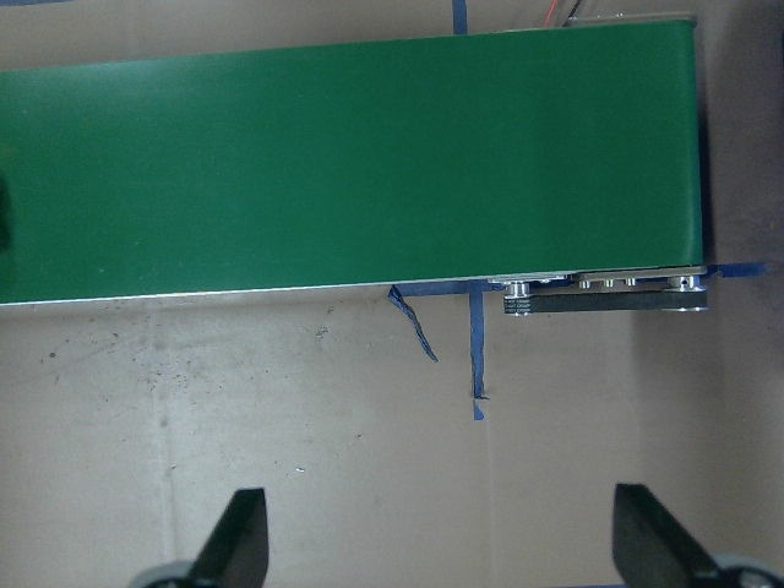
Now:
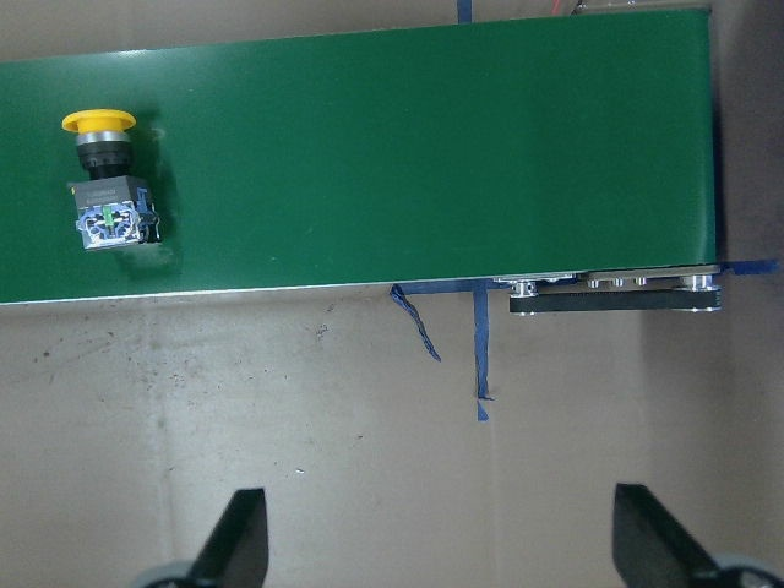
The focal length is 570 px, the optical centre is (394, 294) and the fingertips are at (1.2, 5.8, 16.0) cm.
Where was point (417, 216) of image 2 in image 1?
[416, 218]
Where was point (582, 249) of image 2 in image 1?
[574, 249]
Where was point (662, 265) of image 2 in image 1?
[650, 266]
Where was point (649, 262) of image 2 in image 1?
[639, 263]
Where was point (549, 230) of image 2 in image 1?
[542, 232]
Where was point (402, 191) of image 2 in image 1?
[401, 195]
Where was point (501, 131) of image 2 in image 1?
[497, 137]
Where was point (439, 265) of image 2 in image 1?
[437, 265]
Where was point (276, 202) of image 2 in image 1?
[277, 206]
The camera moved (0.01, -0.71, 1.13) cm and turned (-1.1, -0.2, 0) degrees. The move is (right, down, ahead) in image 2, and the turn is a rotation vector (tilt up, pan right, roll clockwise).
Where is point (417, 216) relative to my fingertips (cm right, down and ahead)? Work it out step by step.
Match in image 1: (416, 218)
Lens distortion: small
Without the rotation = (416, 218) rotated by (1.1, 0.2, 0) degrees = (418, 207)
Parallax in y = 207 - 216 = -9 px, too small to triangulate
Depth by eye ~ 34.4 cm
Right of the camera = (x - centre x) * depth / focal length = (417 - 394) * 34.4 / 570 = 1.4 cm
Down from the camera = (y - centre y) * depth / focal length = (216 - 294) * 34.4 / 570 = -4.7 cm
From the fingertips = (right, down, depth) - fingertips = (1.4, -4.7, 34.4) - (1.2, 5.8, 16.0) = (0.2, -10.5, 18.4) cm
Between the fingers? no
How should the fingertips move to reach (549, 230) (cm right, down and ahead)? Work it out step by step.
Match in image 1: (542, 232)
Lens distortion: small
Without the rotation = (542, 232) rotated by (1.1, 0.2, 0) degrees = (544, 221)
Parallax in y = 221 - 230 = -9 px, too small to triangulate
Depth by eye ~ 34.0 cm
Right of the camera = (x - centre x) * depth / focal length = (549 - 394) * 34.0 / 570 = 9.2 cm
Down from the camera = (y - centre y) * depth / focal length = (230 - 294) * 34.0 / 570 = -3.8 cm
From the fingertips = (right, down, depth) - fingertips = (9.2, -3.8, 34.0) - (1.2, 5.8, 16.0) = (8.0, -9.6, 18.0) cm
Between the fingers? no
